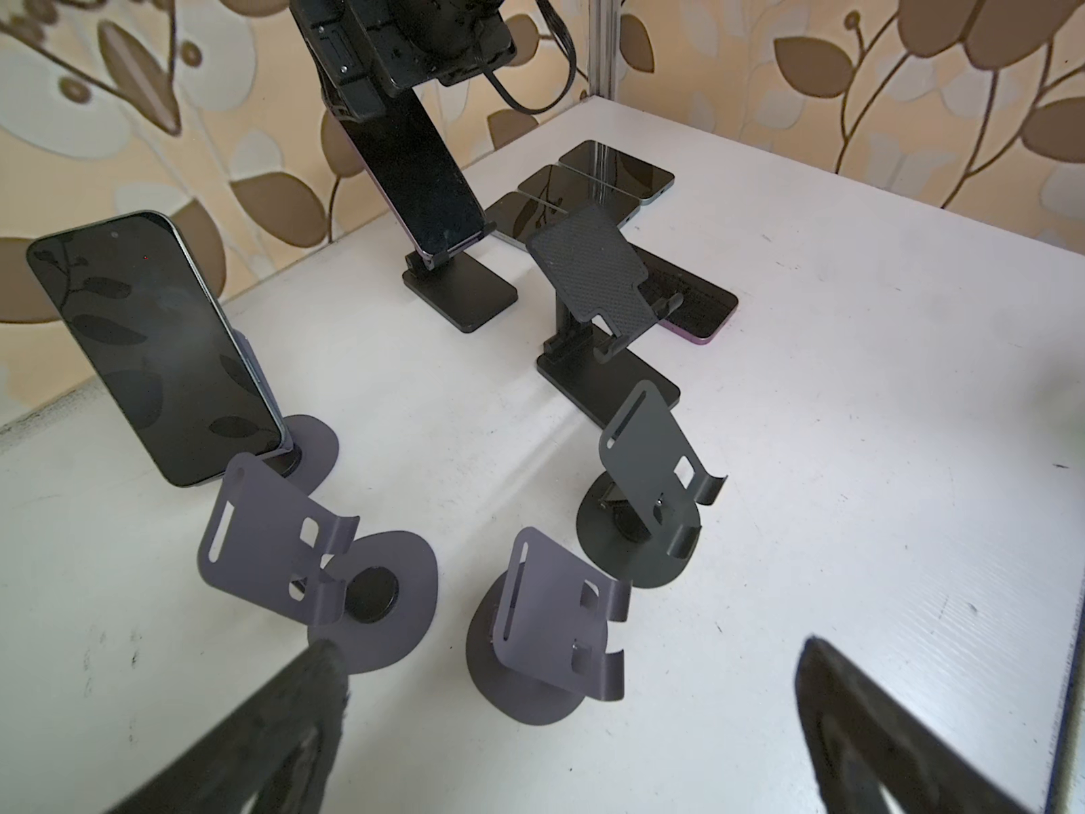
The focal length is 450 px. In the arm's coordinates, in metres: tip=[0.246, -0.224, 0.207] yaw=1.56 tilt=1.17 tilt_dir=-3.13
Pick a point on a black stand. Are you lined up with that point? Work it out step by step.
Black stand: pixel (462, 289)
Spot straight below the gripper: (584, 762)
Gap right in the picture ≈ -0.114 m
Gap up in the picture ≈ 0.362 m
Picture right, in the arm's axes = (cos(yaw), sin(yaw)) = (cos(1.56), sin(1.56)) = (0.011, 1.000)
Picture up, in the arm's axes = (-sin(yaw), cos(yaw)) = (-1.000, 0.011)
Move = gap right × picture right + gap up × picture up = -0.114 × (0.011, 1.000) + 0.362 × (-1.000, 0.011) = (-0.363, -0.110) m
Goal = tip + move = (0.246, -0.224) + (-0.363, -0.110) = (-0.117, -0.334) m
Length of the move = √((-0.363)² + (-0.110)²) = 0.379 m
Lined up (within 0.02 m)? 0.379 ≥ 0.02, so no
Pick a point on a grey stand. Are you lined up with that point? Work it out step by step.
Grey stand: pixel (304, 464)
Spot straight below the gripper: (584, 762)
Gap right in the picture ≈ -0.214 m
Gap up in the picture ≈ 0.179 m
Picture right, in the arm's axes = (cos(yaw), sin(yaw)) = (cos(1.56), sin(1.56)) = (0.011, 1.000)
Picture up, in the arm's axes = (-sin(yaw), cos(yaw)) = (-1.000, 0.011)
Move = gap right × picture right + gap up × picture up = -0.214 × (0.011, 1.000) + 0.179 × (-1.000, 0.011) = (-0.181, -0.212) m
Goal = tip + move = (0.246, -0.224) + (-0.181, -0.212) = (0.065, -0.436) m
Length of the move = √((-0.181)² + (-0.212)²) = 0.279 m
Lined up (within 0.02 m)? 0.279 ≥ 0.02, so no
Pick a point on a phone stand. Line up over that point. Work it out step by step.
Phone stand: pixel (540, 663)
Spot straight below the gripper: (584, 762)
Gap right in the picture ≈ -0.018 m
Gap up in the picture ≈ 0.030 m
Picture right, in the arm's axes = (cos(yaw), sin(yaw)) = (cos(1.56), sin(1.56)) = (0.011, 1.000)
Picture up, in the arm's axes = (-sin(yaw), cos(yaw)) = (-1.000, 0.011)
Move = gap right × picture right + gap up × picture up = -0.018 × (0.011, 1.000) + 0.030 × (-1.000, 0.011) = (-0.030, -0.018) m
Goal = tip + move = (0.246, -0.224) + (-0.030, -0.018) = (0.216, -0.242) m
Length of the move = √((-0.030)² + (-0.018)²) = 0.035 m
Lined up before moving (within 0.02 m)? 0.035 ≥ 0.02, so no
